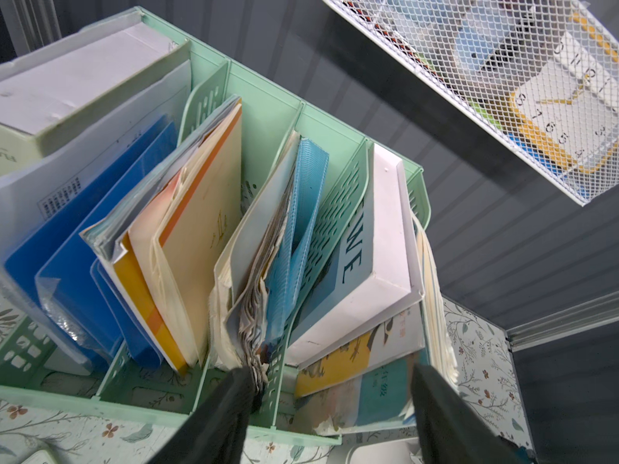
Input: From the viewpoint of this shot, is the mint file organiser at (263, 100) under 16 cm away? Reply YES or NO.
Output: NO
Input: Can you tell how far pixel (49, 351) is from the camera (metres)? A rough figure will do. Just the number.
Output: 0.30
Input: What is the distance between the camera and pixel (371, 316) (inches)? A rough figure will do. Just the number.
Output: 10
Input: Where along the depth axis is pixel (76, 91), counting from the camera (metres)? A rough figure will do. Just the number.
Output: 0.17
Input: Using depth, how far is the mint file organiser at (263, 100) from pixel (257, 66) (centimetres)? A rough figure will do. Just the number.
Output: 19
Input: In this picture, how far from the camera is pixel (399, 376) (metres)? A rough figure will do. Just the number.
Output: 0.20
